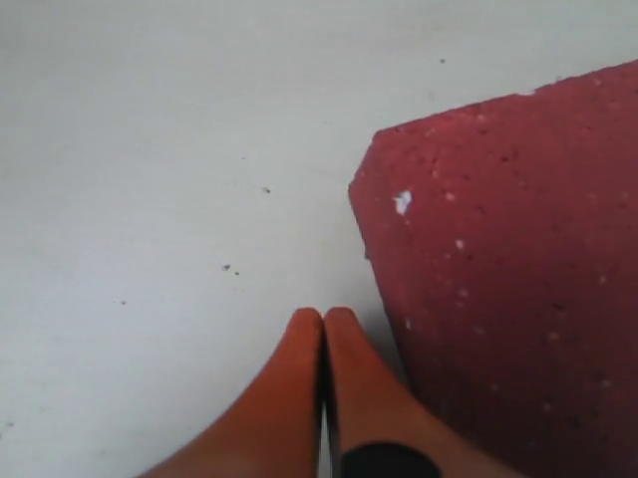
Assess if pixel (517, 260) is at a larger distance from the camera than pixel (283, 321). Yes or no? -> no
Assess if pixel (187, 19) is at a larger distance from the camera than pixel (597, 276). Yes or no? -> yes
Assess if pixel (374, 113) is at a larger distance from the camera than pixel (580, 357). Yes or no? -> yes
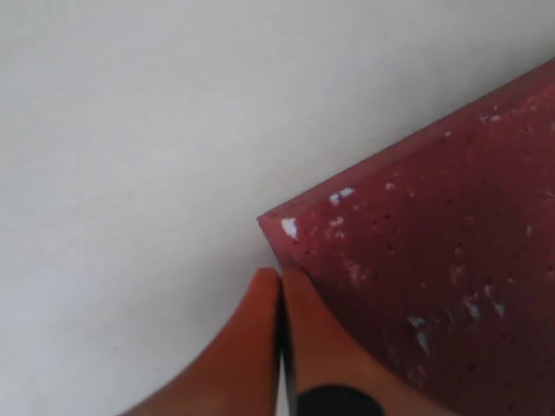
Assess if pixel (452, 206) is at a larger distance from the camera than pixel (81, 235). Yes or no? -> no
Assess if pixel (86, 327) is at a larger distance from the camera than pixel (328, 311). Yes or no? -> yes
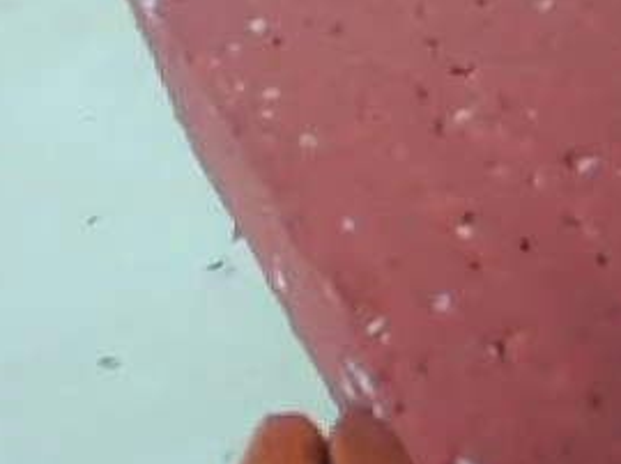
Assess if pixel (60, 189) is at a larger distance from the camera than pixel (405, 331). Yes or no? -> yes
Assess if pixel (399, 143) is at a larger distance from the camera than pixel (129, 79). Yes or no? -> no
